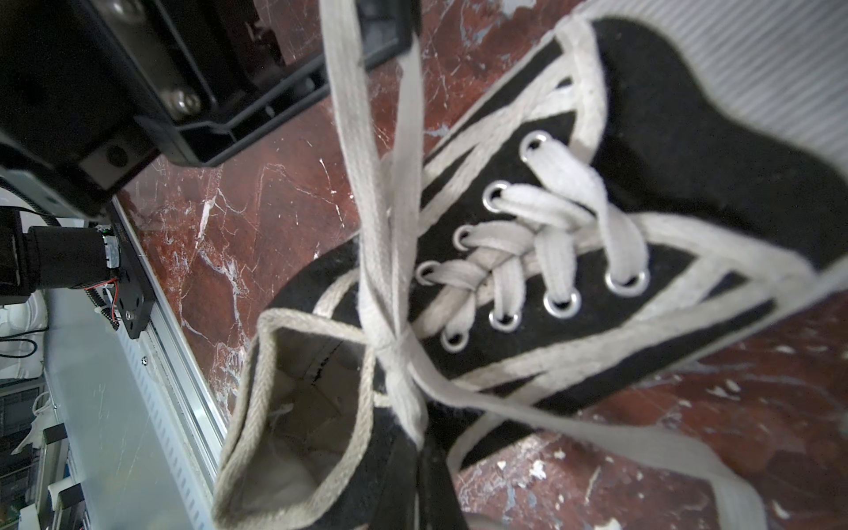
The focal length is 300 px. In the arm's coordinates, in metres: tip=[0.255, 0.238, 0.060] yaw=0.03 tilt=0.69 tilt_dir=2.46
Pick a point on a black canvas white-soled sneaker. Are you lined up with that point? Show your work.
Black canvas white-soled sneaker: pixel (593, 273)
Where the gripper would land, going straight down: (410, 438)
Offset right in the image ≈ 0.049 m
Offset up in the image ≈ 0.050 m
Image right, in the arm's axes = (cos(yaw), sin(yaw)) = (cos(0.03), sin(0.03)) = (1.000, 0.030)
Image up, in the arm's axes = (-sin(yaw), cos(yaw)) = (-0.030, 1.000)
Move = offset right * image right + offset up * image up = 0.049 * (1.000, 0.030) + 0.050 * (-0.030, 1.000) = (0.048, 0.051) m
Target = tip + move = (0.255, 0.238) + (0.048, 0.051) = (0.303, 0.289) m
Distance to move = sqrt(0.048^2 + 0.051^2) = 0.070 m
Lined up (within 0.02 m)? 0.070 >= 0.02, so no
